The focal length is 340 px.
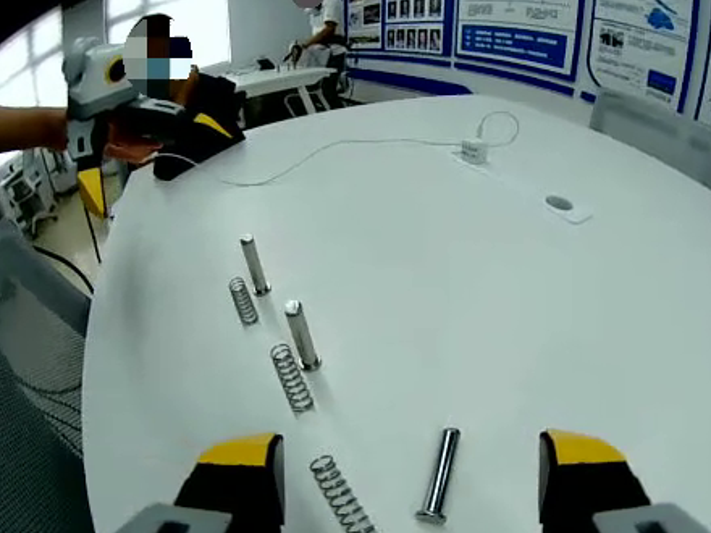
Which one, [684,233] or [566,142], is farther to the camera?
[566,142]

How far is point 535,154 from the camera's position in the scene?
1.821ft

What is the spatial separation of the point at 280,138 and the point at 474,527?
740 mm

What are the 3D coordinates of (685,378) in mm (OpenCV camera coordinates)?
(266, 93, 169)

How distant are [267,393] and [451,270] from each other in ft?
0.633

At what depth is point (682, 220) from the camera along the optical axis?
1.189 feet

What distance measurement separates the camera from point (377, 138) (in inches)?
25.14

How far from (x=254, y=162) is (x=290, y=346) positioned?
1.457ft

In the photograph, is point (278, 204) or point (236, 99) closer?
point (278, 204)

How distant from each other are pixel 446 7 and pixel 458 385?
10.310 feet

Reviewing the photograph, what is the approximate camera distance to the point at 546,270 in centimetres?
29.4

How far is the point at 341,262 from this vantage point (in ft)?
1.078

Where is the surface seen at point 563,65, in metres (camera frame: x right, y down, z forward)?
(1.272, -1.341, 1.627)

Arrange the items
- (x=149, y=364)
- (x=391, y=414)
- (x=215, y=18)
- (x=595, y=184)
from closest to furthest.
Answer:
1. (x=391, y=414)
2. (x=149, y=364)
3. (x=595, y=184)
4. (x=215, y=18)

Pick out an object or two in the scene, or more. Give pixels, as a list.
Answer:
- mesh chair [4, 364]

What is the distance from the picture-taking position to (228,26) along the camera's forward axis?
10.869 ft

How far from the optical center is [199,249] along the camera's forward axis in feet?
1.227

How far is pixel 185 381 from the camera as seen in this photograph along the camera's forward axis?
23.1cm
